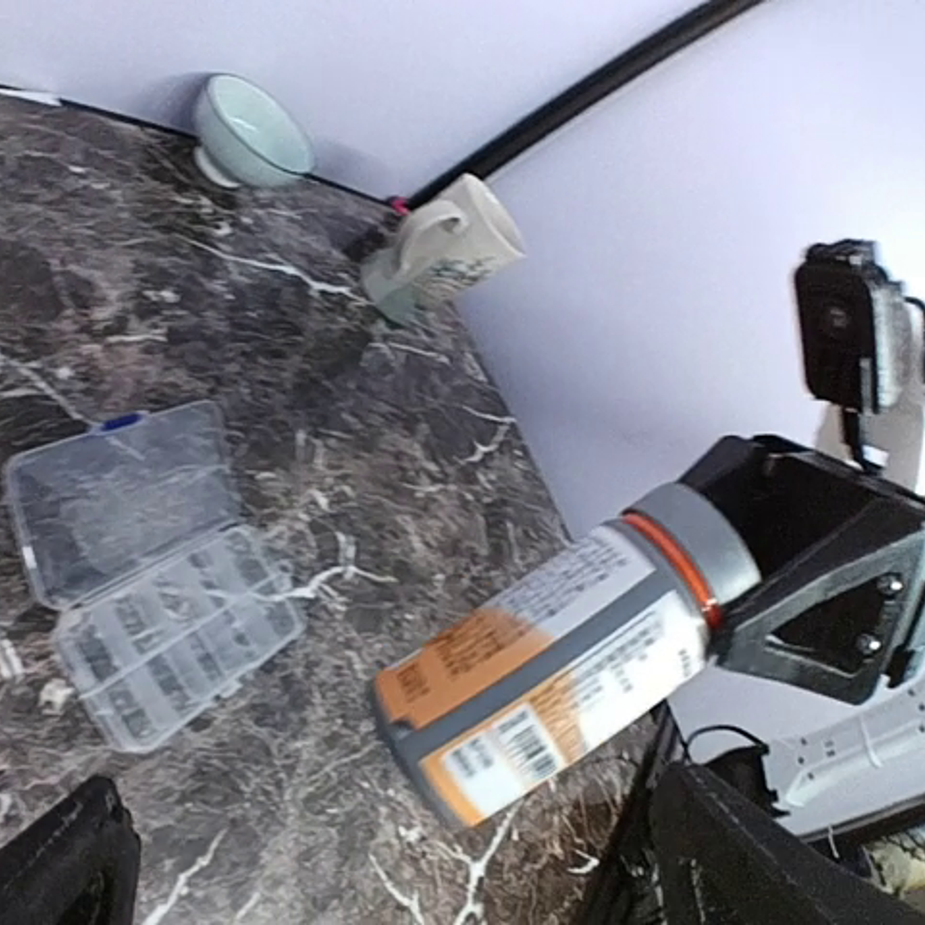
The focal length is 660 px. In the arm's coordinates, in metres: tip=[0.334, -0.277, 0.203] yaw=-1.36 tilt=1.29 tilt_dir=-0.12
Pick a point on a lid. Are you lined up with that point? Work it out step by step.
Lid: at (105, 500)
Spot straight below the gripper: (5, 843)
Gap right in the image ≈ 0.004 m
Gap up in the image ≈ 0.164 m
Image right, in the arm's axes = (cos(yaw), sin(yaw)) = (cos(-1.36), sin(-1.36)) = (0.209, -0.978)
Image up, in the arm's axes = (-sin(yaw), cos(yaw)) = (0.978, 0.209)
Move = gap right × image right + gap up × image up = 0.004 × (0.209, -0.978) + 0.164 × (0.978, 0.209) = (0.161, 0.030) m
Target = tip + move = (0.334, -0.277) + (0.161, 0.030) = (0.495, -0.247) m
Length of the move = √(0.161² + 0.030²) = 0.164 m
Lined up (within 0.02 m)? 0.164 ≥ 0.02, so no
